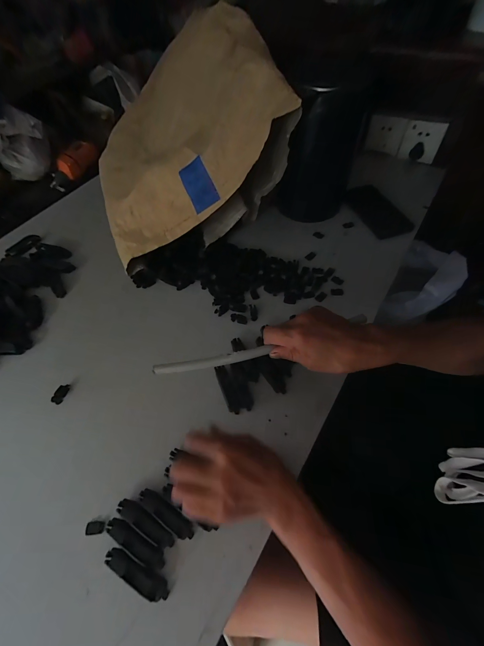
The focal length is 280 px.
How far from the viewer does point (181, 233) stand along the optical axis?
0.509m

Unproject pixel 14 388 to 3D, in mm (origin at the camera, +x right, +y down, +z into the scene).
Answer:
(-351, 101, 427)

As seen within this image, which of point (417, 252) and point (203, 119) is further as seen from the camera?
point (417, 252)

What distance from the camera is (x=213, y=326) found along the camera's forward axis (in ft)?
1.556

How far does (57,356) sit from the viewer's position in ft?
1.497

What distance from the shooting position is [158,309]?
0.490 m

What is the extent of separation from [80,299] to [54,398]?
0.197m

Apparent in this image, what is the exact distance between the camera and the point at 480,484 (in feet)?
0.771

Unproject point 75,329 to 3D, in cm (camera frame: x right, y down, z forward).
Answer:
(-29.3, 1.2, 48.8)

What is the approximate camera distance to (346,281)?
1.641ft

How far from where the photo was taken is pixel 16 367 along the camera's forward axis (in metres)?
0.446

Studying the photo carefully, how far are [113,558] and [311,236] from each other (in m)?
0.585

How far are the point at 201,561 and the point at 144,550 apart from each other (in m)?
0.064

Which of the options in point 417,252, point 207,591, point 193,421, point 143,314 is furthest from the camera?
point 417,252

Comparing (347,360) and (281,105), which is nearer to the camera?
(347,360)

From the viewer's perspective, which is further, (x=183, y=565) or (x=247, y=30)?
(x=247, y=30)

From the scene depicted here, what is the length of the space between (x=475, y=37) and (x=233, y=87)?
17.53 inches

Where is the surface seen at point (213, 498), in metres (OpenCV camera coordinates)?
(-0.027, 0.167, 0.264)

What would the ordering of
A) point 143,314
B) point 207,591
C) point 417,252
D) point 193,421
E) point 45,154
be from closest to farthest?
point 207,591 < point 193,421 < point 143,314 < point 417,252 < point 45,154

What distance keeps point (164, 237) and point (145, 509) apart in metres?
0.422

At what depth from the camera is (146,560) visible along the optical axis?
11.82 inches

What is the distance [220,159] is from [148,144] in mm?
358

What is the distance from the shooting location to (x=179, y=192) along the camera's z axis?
0.512m
